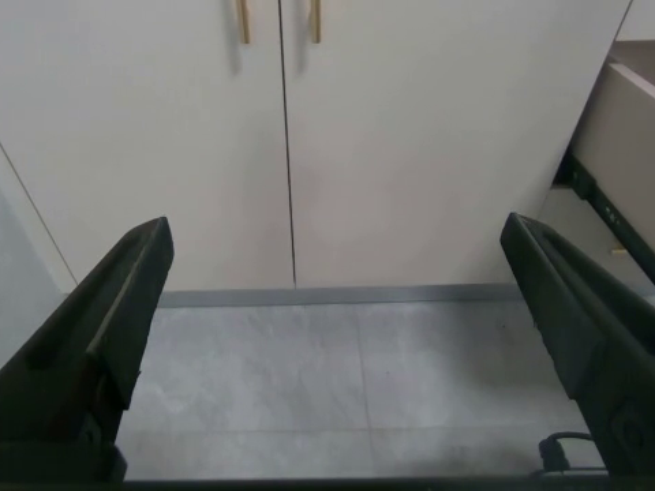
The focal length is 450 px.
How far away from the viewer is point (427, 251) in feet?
2.65

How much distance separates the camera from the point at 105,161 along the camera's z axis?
2.092 ft

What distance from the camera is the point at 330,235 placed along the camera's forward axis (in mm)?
767

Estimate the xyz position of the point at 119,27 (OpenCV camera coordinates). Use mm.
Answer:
(-249, -261, 512)

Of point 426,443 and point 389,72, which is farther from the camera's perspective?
point 426,443

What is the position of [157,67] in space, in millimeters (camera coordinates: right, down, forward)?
(-216, -226, 548)

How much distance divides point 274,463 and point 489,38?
2.354 ft

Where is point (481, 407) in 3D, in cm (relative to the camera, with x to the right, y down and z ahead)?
(28.2, 29.8, 81.7)

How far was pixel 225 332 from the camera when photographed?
93.7cm

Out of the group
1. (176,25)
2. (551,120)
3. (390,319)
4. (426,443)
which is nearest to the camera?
(176,25)

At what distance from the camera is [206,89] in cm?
57.2

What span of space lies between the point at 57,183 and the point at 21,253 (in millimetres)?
154

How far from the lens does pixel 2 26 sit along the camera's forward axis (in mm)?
501

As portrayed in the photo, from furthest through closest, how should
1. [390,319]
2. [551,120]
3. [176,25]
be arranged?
[390,319], [551,120], [176,25]

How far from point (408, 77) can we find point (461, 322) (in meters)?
0.57

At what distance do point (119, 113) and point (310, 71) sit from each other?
267 millimetres

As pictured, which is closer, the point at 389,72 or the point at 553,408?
the point at 389,72

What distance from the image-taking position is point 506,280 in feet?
2.83

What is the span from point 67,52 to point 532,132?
63.5 cm

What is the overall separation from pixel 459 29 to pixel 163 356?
783 mm

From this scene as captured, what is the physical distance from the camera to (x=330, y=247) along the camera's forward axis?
78.8 centimetres

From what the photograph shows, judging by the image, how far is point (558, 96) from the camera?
24.09 inches

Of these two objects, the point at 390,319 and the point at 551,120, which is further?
the point at 390,319
